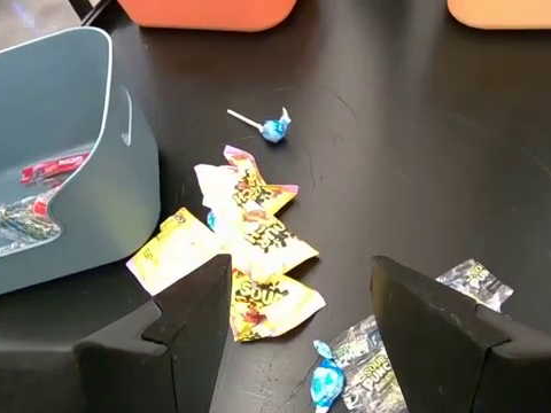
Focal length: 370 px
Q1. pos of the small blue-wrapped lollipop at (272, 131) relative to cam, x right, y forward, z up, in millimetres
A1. (5, 354, 76)

